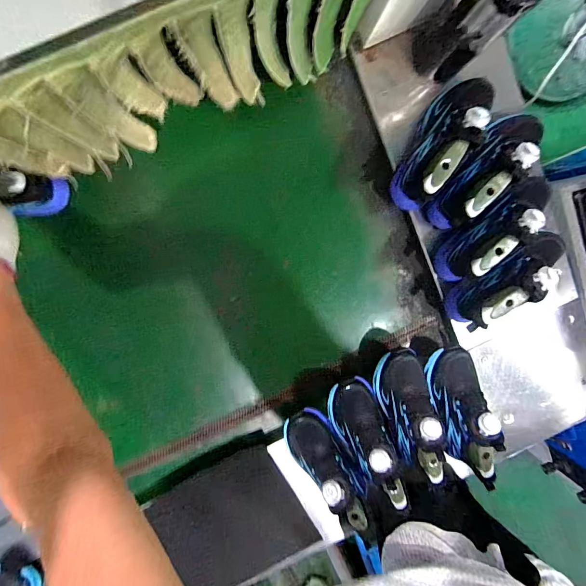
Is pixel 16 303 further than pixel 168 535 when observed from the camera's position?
No

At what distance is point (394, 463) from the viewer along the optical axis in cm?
50.1

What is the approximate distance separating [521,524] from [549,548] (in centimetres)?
15.4

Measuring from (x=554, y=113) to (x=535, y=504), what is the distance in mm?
2045

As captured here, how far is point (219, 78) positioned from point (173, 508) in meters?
0.696

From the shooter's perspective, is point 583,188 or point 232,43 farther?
point 583,188

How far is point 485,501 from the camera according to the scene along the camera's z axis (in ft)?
6.811

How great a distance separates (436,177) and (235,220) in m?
0.322

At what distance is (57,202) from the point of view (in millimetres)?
504

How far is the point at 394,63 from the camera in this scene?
538 millimetres

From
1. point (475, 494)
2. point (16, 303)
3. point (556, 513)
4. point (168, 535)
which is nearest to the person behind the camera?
point (16, 303)

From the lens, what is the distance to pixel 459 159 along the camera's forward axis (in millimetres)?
467

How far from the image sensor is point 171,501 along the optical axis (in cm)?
61.4

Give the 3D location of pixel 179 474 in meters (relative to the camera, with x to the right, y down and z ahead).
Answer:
(-0.208, 0.332, 0.621)

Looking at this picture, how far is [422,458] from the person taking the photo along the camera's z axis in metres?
0.543

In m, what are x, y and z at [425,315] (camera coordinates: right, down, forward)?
(0.243, 0.042, 0.622)

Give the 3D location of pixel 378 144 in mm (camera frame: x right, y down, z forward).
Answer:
(139, -244, 557)

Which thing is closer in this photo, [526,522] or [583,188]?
[583,188]

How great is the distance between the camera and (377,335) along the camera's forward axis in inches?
24.69

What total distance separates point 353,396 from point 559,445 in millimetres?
786

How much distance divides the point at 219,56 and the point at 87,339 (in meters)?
0.480

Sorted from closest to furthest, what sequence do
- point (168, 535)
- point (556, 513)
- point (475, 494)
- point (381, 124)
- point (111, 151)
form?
point (111, 151) < point (381, 124) < point (168, 535) < point (556, 513) < point (475, 494)

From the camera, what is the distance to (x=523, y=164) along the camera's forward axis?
46.6cm
